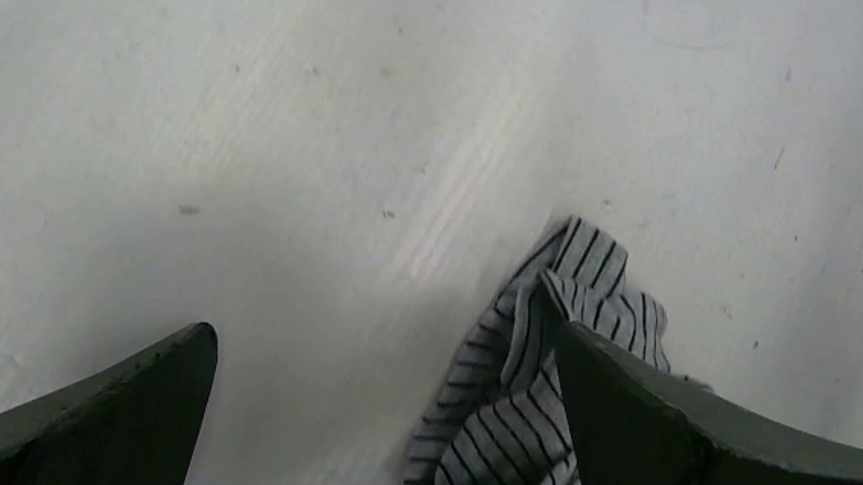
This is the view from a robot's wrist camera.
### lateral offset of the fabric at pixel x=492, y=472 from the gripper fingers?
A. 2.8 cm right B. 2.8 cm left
A

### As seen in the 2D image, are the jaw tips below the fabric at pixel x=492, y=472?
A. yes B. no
B

